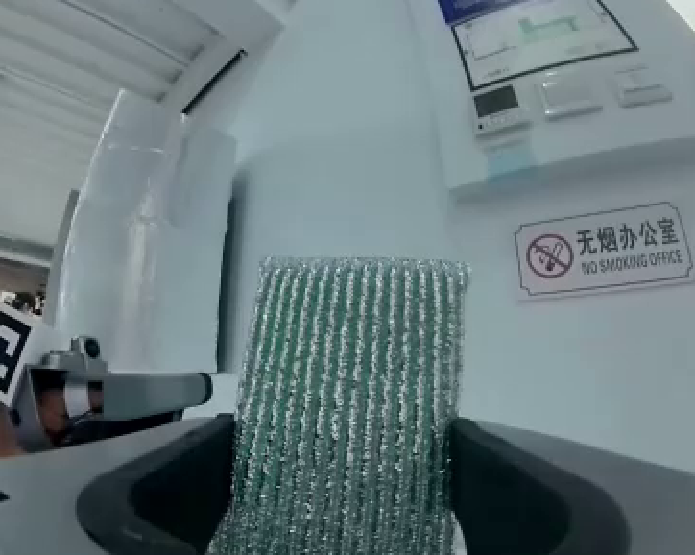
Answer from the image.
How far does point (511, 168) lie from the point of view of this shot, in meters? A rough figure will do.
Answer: About 0.37 meters.
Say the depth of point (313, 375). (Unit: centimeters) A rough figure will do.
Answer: It's roughly 9 centimeters from the lens.
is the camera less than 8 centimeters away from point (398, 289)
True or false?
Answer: false
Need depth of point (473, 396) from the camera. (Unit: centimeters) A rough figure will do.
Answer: Maybe 39 centimeters.
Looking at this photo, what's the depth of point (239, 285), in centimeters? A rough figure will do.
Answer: Its depth is about 75 centimeters.
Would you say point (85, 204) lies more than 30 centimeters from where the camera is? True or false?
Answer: true
